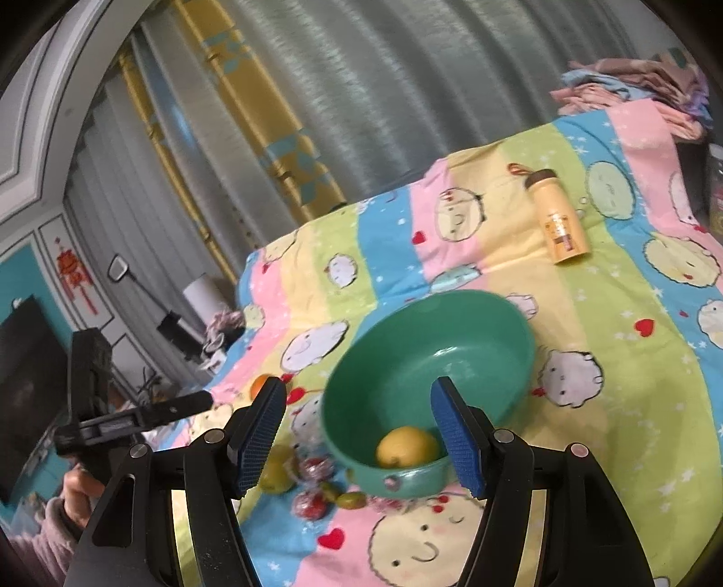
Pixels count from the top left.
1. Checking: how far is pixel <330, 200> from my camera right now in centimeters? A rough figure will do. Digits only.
101
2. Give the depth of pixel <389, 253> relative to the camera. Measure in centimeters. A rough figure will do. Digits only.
54
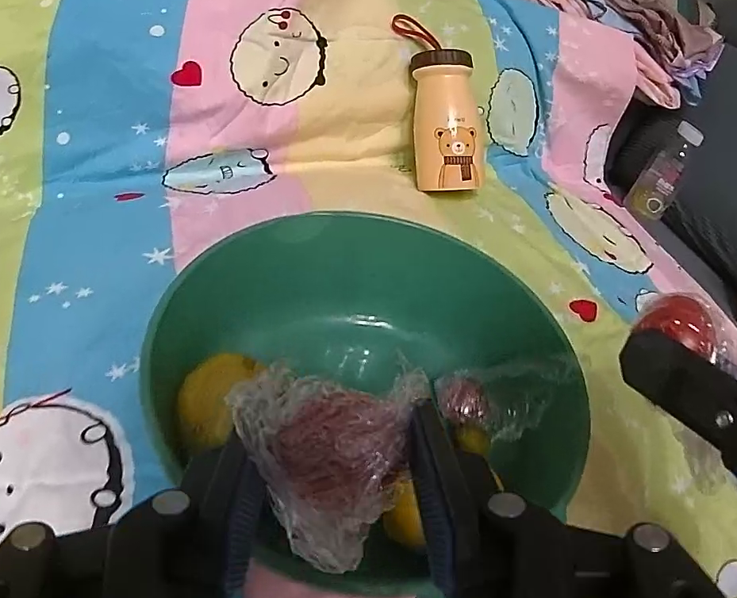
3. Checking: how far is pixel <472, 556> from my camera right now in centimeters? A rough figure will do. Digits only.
7
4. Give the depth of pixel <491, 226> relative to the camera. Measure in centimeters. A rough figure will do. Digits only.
46
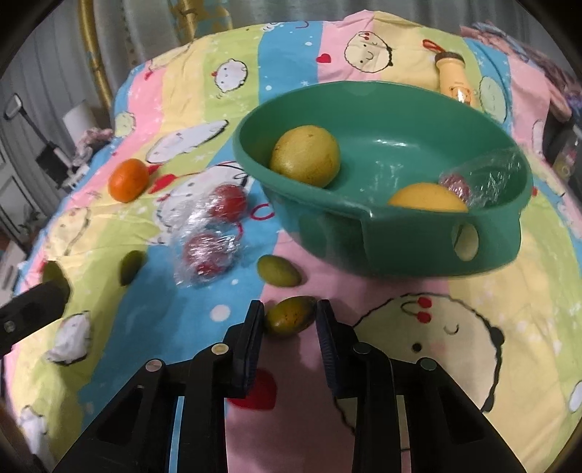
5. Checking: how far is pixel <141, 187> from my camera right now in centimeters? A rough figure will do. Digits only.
25
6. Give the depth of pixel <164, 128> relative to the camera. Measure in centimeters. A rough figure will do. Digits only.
42
